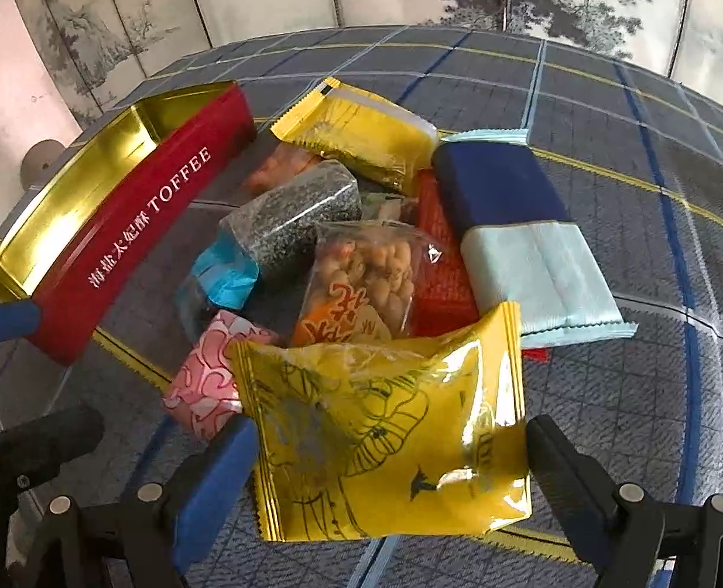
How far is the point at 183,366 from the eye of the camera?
0.124 metres

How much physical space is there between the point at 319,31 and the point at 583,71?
1.372 feet

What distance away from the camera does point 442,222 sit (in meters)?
0.157

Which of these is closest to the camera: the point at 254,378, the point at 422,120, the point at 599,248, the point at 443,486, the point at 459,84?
the point at 443,486

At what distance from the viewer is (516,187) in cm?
14.4

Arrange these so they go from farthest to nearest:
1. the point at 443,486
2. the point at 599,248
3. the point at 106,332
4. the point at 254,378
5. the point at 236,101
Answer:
the point at 236,101 → the point at 106,332 → the point at 599,248 → the point at 254,378 → the point at 443,486

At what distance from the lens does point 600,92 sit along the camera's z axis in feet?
0.856

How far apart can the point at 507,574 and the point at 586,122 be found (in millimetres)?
303

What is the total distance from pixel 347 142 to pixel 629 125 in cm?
24.4

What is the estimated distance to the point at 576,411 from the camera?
11.2 cm

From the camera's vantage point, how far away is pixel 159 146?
0.186m

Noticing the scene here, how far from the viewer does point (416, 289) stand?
0.124 m

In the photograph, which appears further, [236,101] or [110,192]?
[236,101]

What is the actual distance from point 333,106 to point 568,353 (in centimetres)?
18.8

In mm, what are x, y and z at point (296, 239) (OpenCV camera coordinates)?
(-28, -23, 152)

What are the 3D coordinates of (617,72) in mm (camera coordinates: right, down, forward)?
(309, -286, 299)

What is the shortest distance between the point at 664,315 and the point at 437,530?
139 millimetres

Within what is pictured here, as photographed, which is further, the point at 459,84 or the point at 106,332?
the point at 459,84

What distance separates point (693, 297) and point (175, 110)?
1.396ft

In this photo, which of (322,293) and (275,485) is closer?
(275,485)

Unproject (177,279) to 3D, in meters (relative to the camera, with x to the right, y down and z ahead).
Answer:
(-0.105, -0.009, 0.186)

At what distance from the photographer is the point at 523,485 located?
0.300 feet

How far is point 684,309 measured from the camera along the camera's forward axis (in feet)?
0.403
